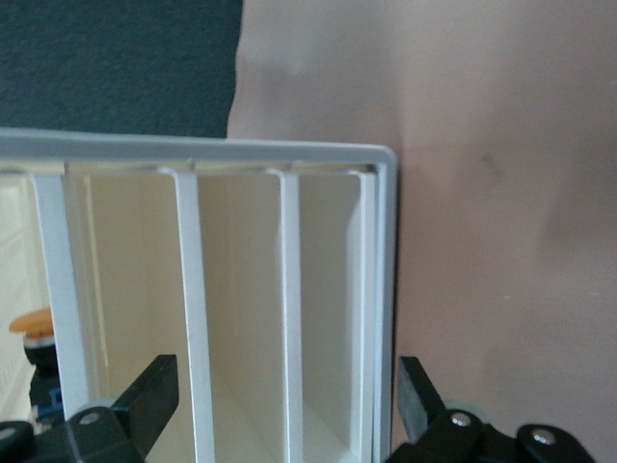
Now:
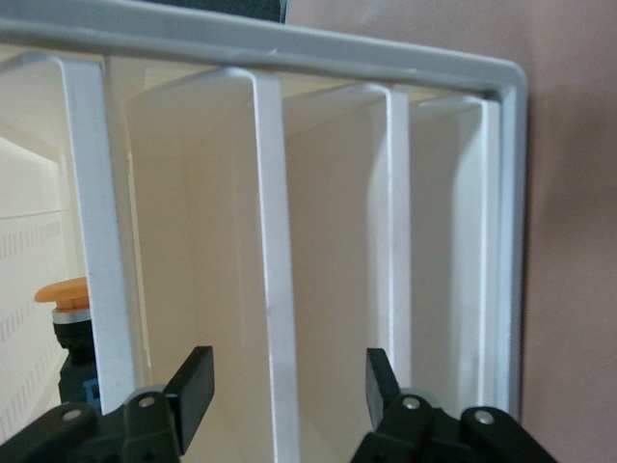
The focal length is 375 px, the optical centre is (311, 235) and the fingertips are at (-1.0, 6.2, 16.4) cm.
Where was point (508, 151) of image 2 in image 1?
[381, 210]
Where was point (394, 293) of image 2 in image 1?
[288, 320]
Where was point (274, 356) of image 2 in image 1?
[193, 370]
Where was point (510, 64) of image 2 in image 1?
[381, 147]
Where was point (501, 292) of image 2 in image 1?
[376, 314]
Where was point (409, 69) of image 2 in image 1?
[297, 160]
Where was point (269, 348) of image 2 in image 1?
[189, 364]
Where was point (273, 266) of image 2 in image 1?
[191, 307]
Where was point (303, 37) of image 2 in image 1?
[213, 147]
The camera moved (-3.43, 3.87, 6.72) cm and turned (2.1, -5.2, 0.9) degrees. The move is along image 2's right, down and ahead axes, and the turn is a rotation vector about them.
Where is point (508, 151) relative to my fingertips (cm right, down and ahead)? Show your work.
In image 1: (381, 210)
Lens distortion: small
Without the rotation = (381, 210) rotated by (-2.1, 5.2, -0.9) degrees = (416, 222)
Shift in x = 416 - 508 = -92 px
Pixels from centre = 416 - 311 = 105 px
Depth = (focal length * move right - pixels from centre * move ahead) / shift = (375 * (-3.43) - 105 * 6.72) / (-92) = (-1286.25 - 705.6) / (-92) = -1991.85 / (-92) = 21.7 cm
Right of the camera = (x - centre x) * depth / focal length = (508 - 311) * 21.7 / 375 = 11.4 cm
Down from the camera = (y - centre y) * depth / focal length = (151 - 235) * 21.7 / 375 = -4.9 cm
Offset = (right, down, depth) - fingertips = (11.4, -4.9, 21.7) - (-1.0, 6.2, 16.4) = (12.4, -11.1, 5.3) cm
Between the fingers? no
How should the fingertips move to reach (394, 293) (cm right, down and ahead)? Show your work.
In image 1: (288, 320)
Lens distortion: small
Without the rotation = (288, 320) rotated by (-2.1, 5.2, -0.9) degrees = (323, 335)
Shift in x = 323 - 394 = -71 px
Pixels from centre = 323 - 311 = 12 px
Depth = (focal length * move right - pixels from centre * move ahead) / shift = (375 * (-3.43) - 12 * 6.72) / (-71) = (-1286.25 - 80.64) / (-71) = -1366.89 / (-71) = 19.3 cm
Right of the camera = (x - centre x) * depth / focal length = (394 - 311) * 19.3 / 375 = 4.3 cm
Down from the camera = (y - centre y) * depth / focal length = (293 - 235) * 19.3 / 375 = 3.0 cm
Offset = (right, down, depth) - fingertips = (4.3, 3.0, 19.3) - (-1.0, 6.2, 16.4) = (5.3, -3.2, 2.9) cm
Between the fingers? no
